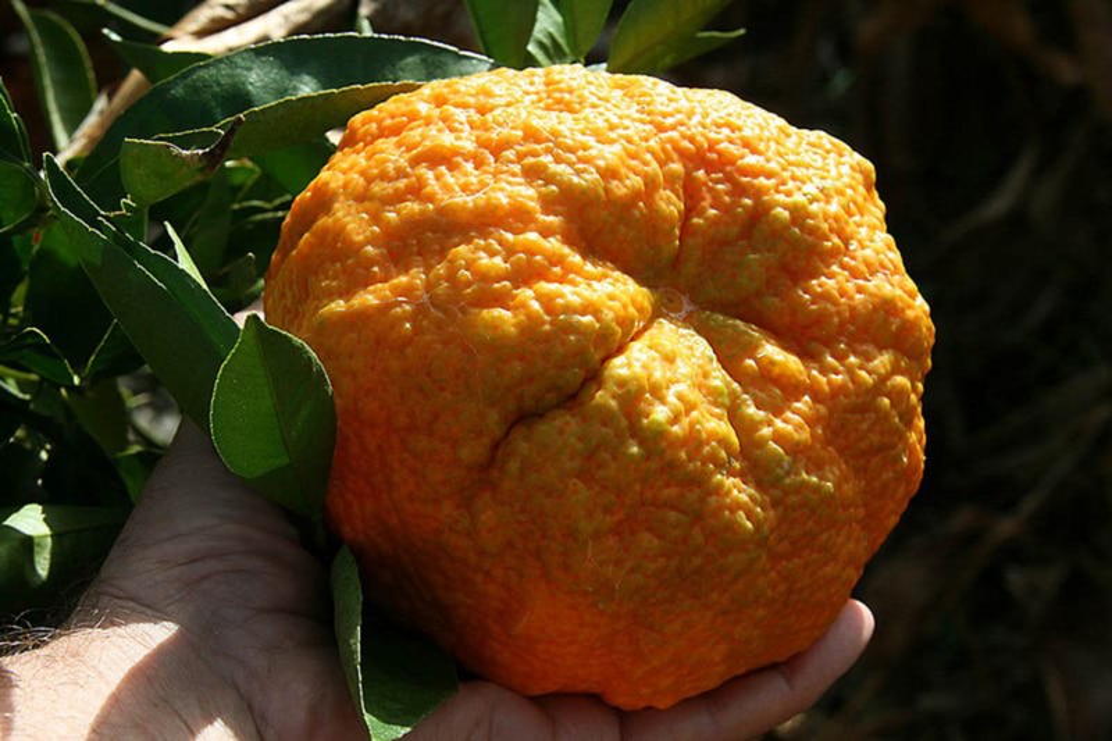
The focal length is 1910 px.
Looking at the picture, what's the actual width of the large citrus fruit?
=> 14.1 centimetres
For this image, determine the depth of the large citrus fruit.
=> 38.0 centimetres
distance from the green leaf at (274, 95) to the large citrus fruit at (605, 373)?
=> 10.5 centimetres
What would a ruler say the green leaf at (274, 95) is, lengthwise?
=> 9.1 centimetres
